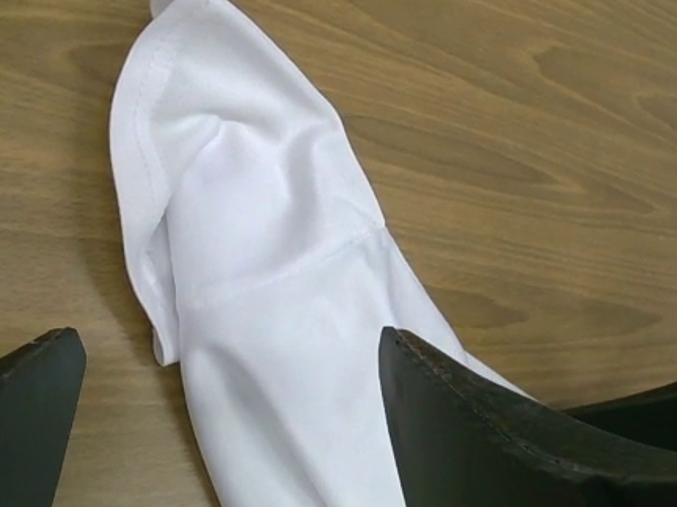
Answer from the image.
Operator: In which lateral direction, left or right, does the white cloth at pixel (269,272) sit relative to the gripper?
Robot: right
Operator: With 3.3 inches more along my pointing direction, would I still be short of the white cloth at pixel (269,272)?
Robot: No
